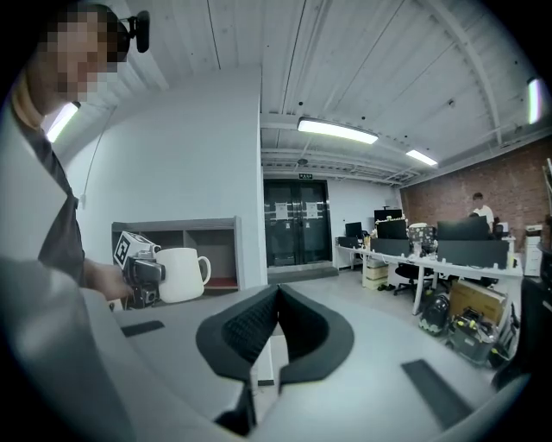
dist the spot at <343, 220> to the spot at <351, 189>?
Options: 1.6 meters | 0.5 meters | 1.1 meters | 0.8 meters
1.1 meters
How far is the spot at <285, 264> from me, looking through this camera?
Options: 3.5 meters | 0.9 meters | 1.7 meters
3.5 meters
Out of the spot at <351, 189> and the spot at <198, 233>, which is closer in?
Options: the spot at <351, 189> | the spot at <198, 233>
the spot at <198, 233>
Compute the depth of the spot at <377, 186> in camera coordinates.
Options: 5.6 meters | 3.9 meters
3.9 meters
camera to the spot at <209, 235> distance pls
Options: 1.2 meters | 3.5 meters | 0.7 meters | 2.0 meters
0.7 meters
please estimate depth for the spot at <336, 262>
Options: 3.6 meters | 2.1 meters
3.6 meters
